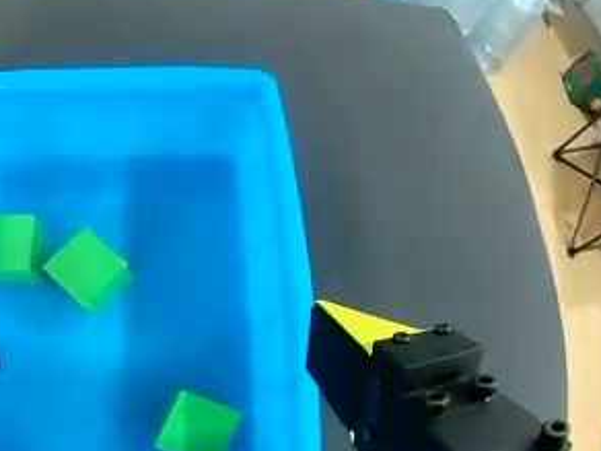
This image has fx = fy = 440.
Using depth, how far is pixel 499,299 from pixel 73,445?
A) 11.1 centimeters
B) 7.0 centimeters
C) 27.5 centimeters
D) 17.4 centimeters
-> C
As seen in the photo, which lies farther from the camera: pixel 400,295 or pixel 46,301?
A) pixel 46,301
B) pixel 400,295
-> B
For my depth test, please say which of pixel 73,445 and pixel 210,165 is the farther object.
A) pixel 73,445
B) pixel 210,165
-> B
